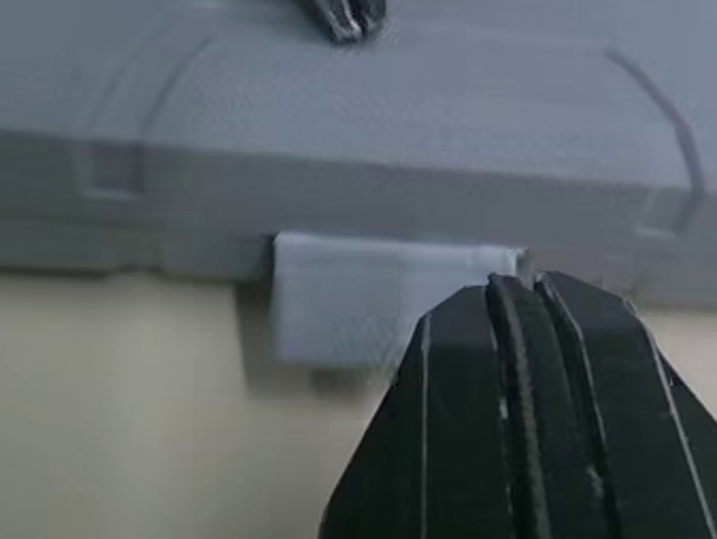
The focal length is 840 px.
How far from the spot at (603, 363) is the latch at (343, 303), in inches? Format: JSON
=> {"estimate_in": 2.6}
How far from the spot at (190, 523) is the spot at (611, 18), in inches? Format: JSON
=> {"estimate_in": 4.2}
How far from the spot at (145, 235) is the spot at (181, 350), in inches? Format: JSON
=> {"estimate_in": 0.8}
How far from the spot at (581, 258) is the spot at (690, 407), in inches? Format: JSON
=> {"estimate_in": 3.0}
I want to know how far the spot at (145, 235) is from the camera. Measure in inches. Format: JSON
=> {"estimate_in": 5.3}
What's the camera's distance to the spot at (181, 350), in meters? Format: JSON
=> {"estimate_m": 0.139}
